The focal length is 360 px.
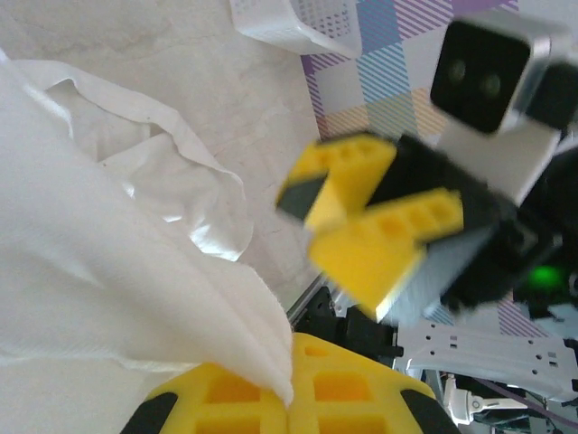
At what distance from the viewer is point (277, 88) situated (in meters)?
0.564

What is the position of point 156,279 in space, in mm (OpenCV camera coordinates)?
(-26, 13, 72)

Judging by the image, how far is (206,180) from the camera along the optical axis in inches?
16.11

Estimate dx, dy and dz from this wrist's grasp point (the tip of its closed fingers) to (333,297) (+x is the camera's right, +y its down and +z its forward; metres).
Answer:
(0.089, 0.107, 0.548)

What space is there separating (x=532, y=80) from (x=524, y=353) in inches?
15.54

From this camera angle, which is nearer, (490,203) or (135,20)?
(490,203)

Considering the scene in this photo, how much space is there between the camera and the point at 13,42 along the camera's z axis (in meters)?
0.257

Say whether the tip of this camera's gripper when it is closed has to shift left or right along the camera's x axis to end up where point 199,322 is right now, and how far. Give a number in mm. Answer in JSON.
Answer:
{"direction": "left", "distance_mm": 18}

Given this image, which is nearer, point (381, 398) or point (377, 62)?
point (381, 398)

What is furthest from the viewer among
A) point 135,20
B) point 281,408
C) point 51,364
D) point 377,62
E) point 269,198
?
point 377,62

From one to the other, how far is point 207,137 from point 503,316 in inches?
23.35

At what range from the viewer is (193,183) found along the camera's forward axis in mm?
392

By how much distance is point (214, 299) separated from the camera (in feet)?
0.235

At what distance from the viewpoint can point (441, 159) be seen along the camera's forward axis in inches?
6.67

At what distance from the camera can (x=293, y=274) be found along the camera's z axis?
543 millimetres

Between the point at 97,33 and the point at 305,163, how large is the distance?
0.889ft

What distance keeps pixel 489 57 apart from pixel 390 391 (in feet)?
0.454

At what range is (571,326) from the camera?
23.5 cm

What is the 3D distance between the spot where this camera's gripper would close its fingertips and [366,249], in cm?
4.9

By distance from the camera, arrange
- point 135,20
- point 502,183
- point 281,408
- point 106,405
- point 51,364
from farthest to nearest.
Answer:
point 135,20
point 106,405
point 51,364
point 502,183
point 281,408

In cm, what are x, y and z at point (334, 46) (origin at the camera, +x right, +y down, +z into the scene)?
(7.4, -24.9, 51.2)

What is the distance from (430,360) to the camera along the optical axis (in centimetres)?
42.6

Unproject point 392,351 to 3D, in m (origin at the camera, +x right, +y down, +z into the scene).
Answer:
(0.134, 0.164, 0.436)

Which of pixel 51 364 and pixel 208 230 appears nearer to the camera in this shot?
pixel 51 364

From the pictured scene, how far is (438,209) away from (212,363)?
10.5 centimetres

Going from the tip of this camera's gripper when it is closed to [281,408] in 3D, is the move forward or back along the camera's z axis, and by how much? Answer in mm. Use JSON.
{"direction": "back", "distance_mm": 34}
